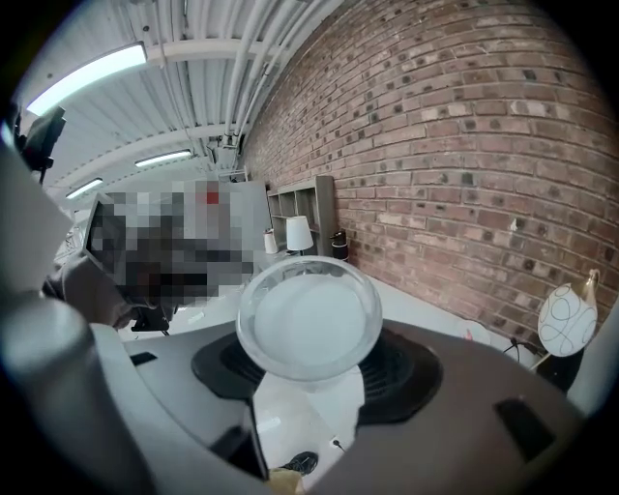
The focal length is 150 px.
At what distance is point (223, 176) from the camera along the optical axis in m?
2.244

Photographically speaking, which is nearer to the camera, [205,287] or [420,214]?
[205,287]

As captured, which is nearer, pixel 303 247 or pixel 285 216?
pixel 303 247

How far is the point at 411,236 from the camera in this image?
0.543 meters

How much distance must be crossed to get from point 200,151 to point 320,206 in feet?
13.059

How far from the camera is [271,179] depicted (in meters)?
1.687

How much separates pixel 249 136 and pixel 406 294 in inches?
121.59

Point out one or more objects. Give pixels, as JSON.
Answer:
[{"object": "cup", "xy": [310, 321]}]

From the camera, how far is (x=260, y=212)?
1.782 metres

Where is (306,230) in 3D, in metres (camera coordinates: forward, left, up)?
(0.802, 0.041, 0.090)

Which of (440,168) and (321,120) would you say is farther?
(321,120)

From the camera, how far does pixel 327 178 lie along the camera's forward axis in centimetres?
80.3

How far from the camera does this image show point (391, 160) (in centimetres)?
51.2

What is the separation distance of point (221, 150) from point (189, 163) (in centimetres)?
168.4

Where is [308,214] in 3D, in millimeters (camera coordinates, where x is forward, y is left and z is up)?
(1067, 41, 243)

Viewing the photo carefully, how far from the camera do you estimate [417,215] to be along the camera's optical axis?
499mm

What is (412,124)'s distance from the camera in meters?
0.383

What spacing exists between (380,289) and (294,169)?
1128 millimetres
